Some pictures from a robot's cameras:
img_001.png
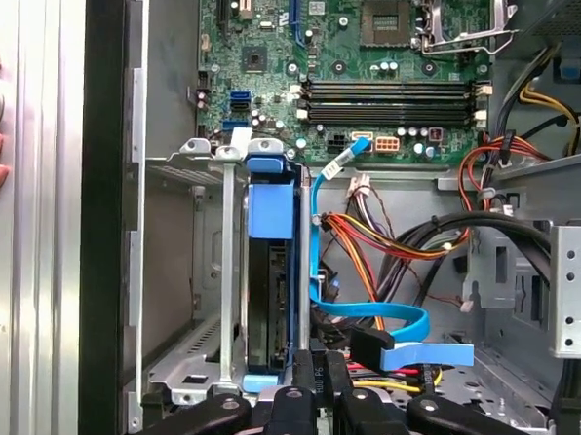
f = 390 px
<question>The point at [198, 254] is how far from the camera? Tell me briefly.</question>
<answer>About 34.5 cm from the camera.</answer>
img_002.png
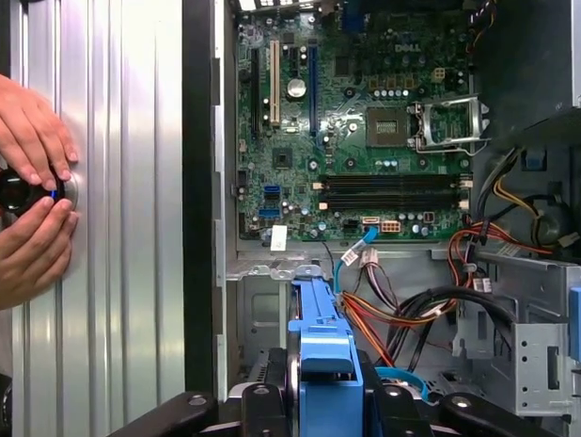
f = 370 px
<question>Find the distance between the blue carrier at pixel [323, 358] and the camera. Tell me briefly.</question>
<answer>Its depth is about 11.9 cm.</answer>
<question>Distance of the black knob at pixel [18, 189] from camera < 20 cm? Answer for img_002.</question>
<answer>No</answer>
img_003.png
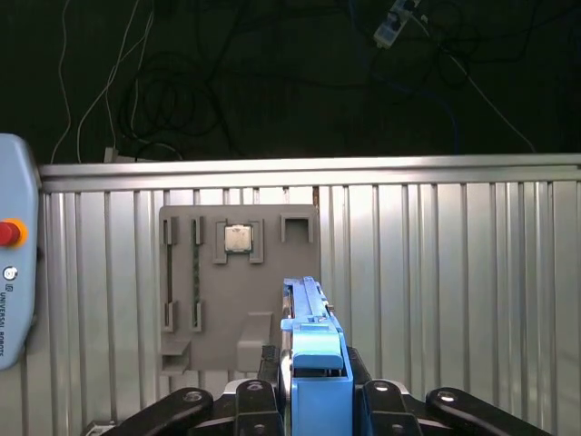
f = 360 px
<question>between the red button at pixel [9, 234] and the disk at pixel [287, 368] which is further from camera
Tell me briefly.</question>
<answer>The red button is deeper.</answer>
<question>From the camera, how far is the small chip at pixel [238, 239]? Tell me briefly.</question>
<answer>Maybe 45.9 cm.</answer>
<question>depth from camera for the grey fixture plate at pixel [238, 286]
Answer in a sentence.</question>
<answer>The camera is 47.1 cm from the grey fixture plate at pixel [238, 286].</answer>
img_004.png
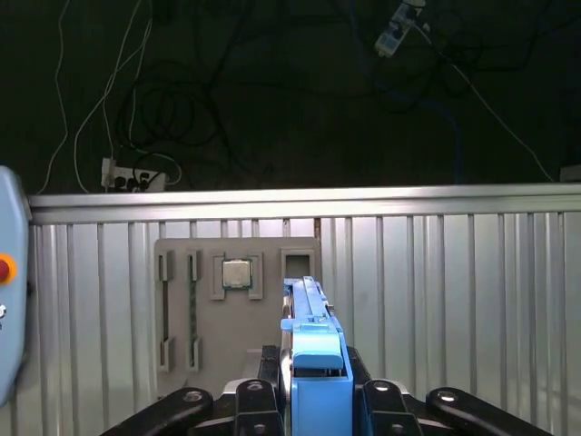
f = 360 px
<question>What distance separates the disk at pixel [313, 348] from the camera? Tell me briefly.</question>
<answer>Roughly 12.7 cm from the viewpoint.</answer>
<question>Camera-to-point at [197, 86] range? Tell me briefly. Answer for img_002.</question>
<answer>Estimated at 24.4 cm.</answer>
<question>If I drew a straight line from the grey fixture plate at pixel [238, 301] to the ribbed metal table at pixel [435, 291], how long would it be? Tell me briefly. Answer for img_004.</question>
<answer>Roughly 25.5 cm in a straight line.</answer>
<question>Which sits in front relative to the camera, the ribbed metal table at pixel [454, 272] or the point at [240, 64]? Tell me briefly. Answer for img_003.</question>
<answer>That would be the ribbed metal table at pixel [454, 272].</answer>
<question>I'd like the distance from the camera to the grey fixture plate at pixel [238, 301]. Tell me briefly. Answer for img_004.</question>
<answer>Roughly 45.2 cm.</answer>
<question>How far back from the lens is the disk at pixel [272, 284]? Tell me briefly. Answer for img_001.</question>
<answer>19.1 cm or so.</answer>
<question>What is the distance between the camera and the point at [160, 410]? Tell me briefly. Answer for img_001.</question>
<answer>Looks like 17.7 cm.</answer>
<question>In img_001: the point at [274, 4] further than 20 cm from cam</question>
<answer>Yes</answer>
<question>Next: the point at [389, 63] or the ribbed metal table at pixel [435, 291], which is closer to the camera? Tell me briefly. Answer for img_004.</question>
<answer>Closer: the ribbed metal table at pixel [435, 291]</answer>
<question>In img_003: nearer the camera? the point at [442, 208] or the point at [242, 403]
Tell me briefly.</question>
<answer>The point at [242, 403].</answer>
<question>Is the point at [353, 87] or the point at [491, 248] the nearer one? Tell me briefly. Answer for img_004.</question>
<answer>I'd say the point at [491, 248].</answer>
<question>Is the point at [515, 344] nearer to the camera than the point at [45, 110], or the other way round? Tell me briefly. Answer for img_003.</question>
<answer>The point at [515, 344], by the look of it.</answer>
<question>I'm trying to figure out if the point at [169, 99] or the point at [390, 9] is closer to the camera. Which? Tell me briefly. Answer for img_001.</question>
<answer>The point at [169, 99] sits closer.</answer>
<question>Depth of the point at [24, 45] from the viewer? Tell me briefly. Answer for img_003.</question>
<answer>Depth: 132.3 cm.</answer>
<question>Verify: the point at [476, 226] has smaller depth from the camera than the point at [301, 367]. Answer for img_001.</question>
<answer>No</answer>
